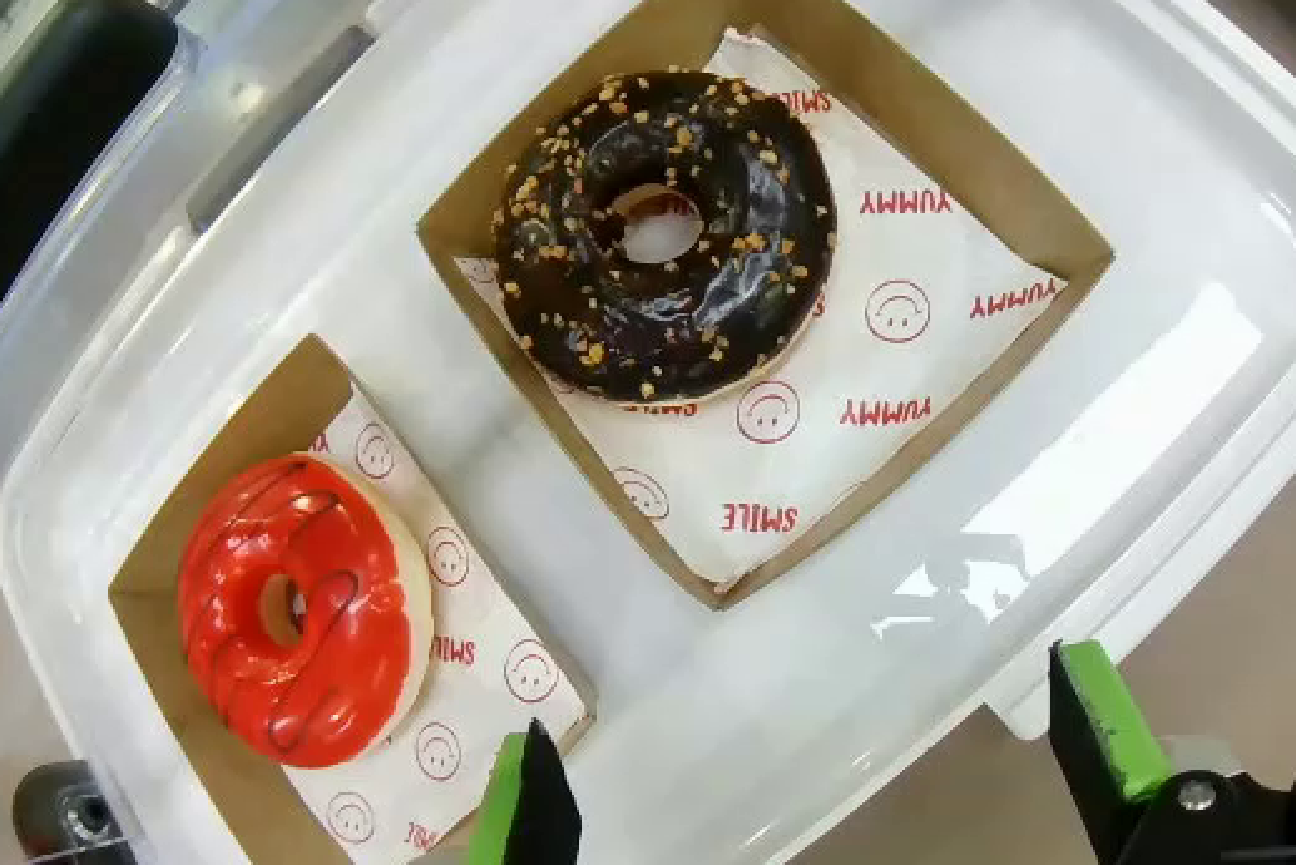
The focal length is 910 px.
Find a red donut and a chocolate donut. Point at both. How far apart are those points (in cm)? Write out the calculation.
Red donut: pixel (317, 700), depth ≈ 23.4 cm
Chocolate donut: pixel (678, 329), depth ≈ 22.4 cm
Offset across the image ≈ 14.6 cm
Depth offset = 23.4 − 22.4 = 1.0 cm
Distance = √(offset across the image² + depth offset²) = √(14.6² + 1.0²) = 14.6 cm
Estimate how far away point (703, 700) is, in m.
0.236
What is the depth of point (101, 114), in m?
0.073
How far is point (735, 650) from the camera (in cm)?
23.5
